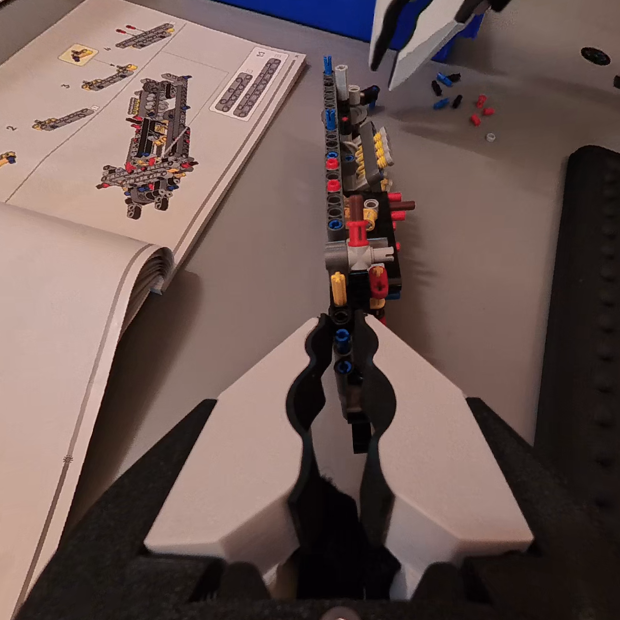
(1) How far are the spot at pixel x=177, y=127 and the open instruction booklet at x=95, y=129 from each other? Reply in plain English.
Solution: I'd say 5 cm.
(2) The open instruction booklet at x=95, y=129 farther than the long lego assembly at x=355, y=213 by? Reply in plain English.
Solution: I'd say 14 cm.
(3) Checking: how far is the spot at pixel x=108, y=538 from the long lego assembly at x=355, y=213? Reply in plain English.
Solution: About 14 cm, straight-line.
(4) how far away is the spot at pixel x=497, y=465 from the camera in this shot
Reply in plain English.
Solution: That's 7 cm.
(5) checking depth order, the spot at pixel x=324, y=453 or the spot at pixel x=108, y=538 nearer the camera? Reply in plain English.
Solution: The spot at pixel x=108, y=538 sits closer.
